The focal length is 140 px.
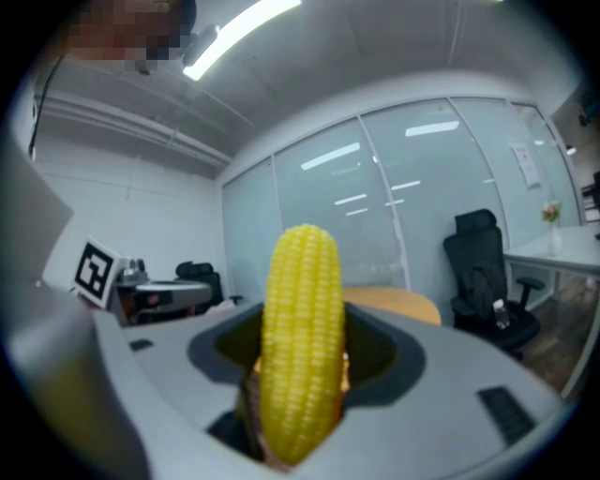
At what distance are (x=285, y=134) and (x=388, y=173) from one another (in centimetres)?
130.0

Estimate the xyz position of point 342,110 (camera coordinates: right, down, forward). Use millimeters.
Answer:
(436, -1383, 1212)

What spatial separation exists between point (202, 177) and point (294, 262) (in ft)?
9.13

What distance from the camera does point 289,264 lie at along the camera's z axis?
84 mm

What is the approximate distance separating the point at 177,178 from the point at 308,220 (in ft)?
6.94

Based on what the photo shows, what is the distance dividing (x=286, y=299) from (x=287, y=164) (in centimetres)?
167.0

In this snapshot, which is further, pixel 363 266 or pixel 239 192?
pixel 239 192

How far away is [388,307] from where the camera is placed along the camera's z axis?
2.003 feet

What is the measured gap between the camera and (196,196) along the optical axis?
1.89m

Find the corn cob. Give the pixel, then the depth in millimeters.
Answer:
[301,337], 65 millimeters

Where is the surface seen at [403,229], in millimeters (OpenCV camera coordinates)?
(789, -54, 970)

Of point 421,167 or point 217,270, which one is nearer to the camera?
point 421,167

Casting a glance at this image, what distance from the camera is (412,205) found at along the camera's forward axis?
938 millimetres

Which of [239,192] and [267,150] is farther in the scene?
[239,192]

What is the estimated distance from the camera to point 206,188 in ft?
6.78

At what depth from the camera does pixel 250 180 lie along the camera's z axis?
1.77 metres

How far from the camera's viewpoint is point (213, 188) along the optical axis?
2.17m

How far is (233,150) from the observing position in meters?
2.00
